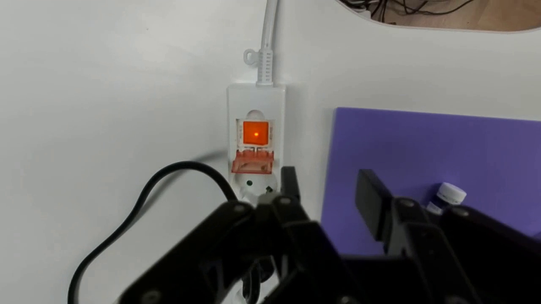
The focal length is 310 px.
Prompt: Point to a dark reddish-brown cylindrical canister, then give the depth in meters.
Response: I don't see a dark reddish-brown cylindrical canister.

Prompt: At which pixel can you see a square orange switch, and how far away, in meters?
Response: (255, 132), 0.265 m

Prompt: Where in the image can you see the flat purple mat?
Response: (413, 143)

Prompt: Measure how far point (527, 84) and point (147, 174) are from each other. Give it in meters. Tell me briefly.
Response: Looks like 0.373 m.

